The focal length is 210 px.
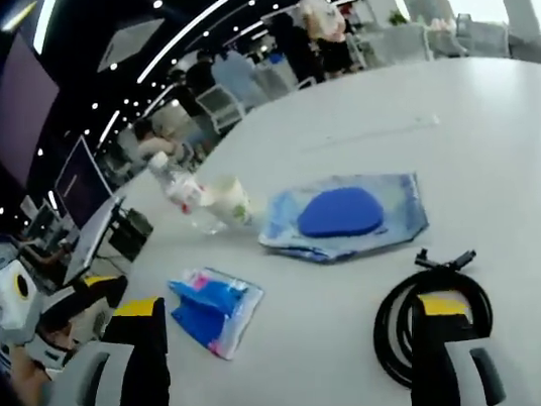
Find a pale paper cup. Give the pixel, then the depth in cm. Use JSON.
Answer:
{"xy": [230, 199], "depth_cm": 30.5}

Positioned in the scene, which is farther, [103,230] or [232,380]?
[103,230]

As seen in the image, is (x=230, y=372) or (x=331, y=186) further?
(x=331, y=186)

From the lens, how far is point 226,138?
2.875 feet

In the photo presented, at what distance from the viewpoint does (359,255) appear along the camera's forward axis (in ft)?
0.705

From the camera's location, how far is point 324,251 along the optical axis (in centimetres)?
23.5

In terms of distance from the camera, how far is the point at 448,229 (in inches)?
6.67

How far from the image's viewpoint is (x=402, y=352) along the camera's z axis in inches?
4.65

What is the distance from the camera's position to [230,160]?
2.102ft

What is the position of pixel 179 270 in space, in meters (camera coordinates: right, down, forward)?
(-0.175, 0.126, 0.367)

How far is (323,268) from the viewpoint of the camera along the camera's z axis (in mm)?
228

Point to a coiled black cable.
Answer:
(385, 326)

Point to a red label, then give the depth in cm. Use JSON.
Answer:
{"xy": [182, 186], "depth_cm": 33.3}

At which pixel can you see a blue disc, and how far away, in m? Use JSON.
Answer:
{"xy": [343, 214], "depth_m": 0.252}

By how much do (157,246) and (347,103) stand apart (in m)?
0.646

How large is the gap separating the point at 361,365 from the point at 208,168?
684 mm

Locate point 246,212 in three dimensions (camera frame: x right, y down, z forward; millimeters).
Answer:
(-36, 15, 327)

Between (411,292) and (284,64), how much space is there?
267.7cm

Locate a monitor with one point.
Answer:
[81, 181]

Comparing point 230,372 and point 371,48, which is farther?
point 371,48

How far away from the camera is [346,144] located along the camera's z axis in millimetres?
383

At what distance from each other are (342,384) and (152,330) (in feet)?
0.525
